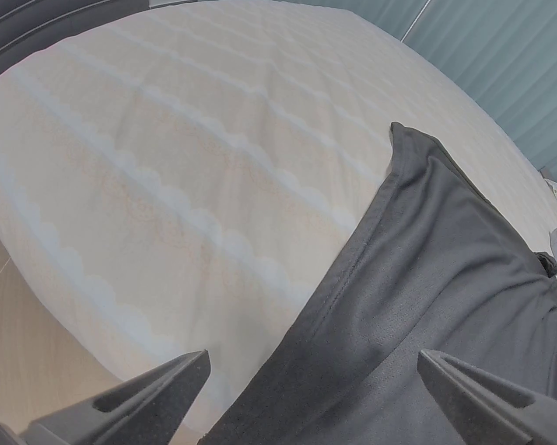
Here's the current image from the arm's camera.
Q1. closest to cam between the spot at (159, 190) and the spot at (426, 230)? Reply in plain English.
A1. The spot at (159, 190), by the look of it.

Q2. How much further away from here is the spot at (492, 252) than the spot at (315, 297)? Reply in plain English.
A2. Approximately 2.7 inches.

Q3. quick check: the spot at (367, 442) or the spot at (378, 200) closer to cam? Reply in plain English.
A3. The closer one is the spot at (367, 442).

